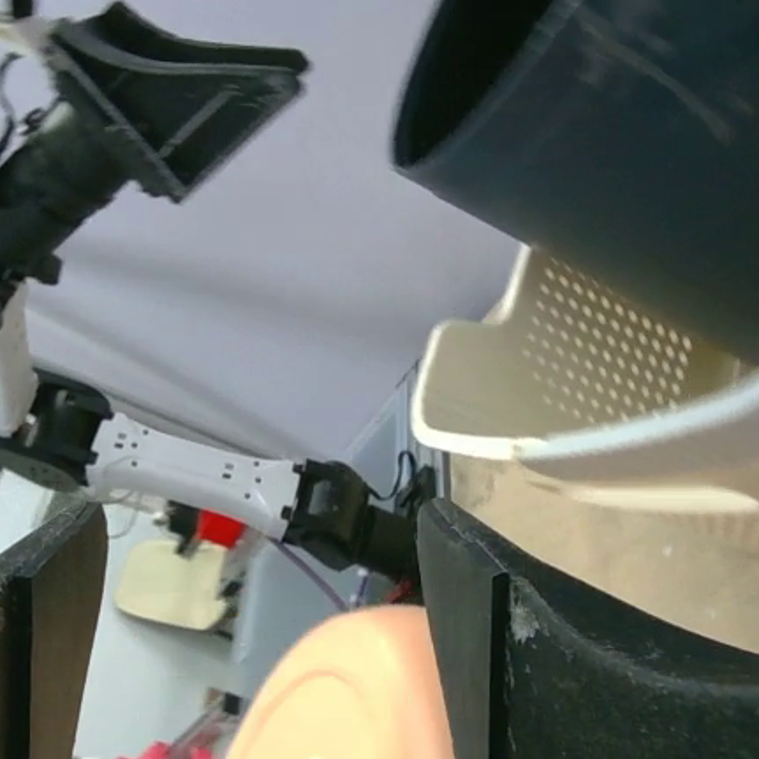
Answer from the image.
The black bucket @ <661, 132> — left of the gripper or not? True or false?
false
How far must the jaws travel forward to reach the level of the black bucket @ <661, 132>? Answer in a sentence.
Counting only the direction the gripper points, the black bucket @ <661, 132> is ahead of the jaw tips by 156 mm.
